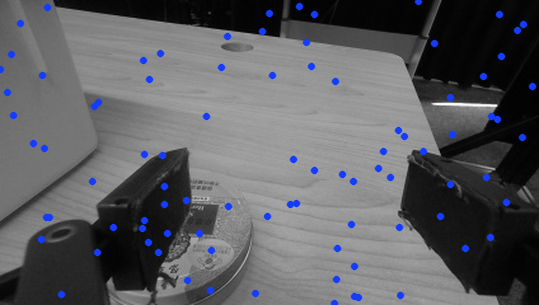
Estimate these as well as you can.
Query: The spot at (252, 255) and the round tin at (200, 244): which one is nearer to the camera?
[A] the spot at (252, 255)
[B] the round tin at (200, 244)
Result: B
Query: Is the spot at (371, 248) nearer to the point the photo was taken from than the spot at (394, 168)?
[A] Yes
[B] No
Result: A
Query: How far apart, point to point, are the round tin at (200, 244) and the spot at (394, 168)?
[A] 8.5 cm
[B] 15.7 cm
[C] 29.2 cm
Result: B
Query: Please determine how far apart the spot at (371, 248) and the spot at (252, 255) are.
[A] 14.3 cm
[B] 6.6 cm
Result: B
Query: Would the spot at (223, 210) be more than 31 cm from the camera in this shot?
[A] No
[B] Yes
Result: A
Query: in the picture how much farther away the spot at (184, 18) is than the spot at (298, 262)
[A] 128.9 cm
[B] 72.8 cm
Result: A
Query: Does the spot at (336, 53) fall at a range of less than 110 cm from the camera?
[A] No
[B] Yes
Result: B
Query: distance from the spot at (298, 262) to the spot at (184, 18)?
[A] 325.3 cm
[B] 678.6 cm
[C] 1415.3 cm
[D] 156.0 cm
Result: D
